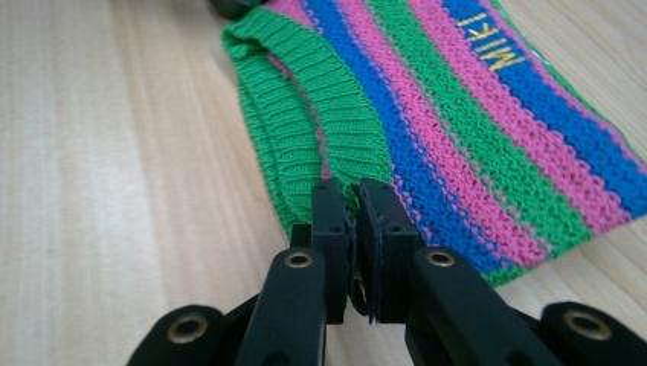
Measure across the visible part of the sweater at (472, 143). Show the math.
Physical span ≈ 11.9 cm
Endpoints: (254, 143), (626, 143)
Apparent span = 626 - 254 = 372 px
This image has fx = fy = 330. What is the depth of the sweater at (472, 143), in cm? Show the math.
Distance = focal length * physical span / apparent span = 330 * 11.9 / 372 = 10.6 cm
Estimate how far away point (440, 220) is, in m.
0.095
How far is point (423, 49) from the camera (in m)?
0.141
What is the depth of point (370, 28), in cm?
15.3
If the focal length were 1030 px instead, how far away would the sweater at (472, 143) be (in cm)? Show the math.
Distance = focal length * physical span / apparent span = 1030 * 11.9 / 372 = 32.9 cm
